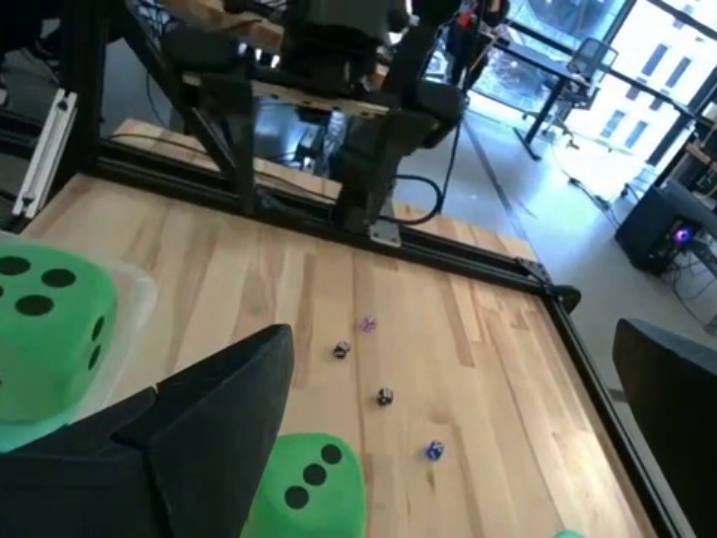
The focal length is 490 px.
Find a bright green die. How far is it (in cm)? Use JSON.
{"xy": [29, 296], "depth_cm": 27.4}
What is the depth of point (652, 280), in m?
3.633
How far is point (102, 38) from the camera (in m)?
0.538
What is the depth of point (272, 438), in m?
0.095
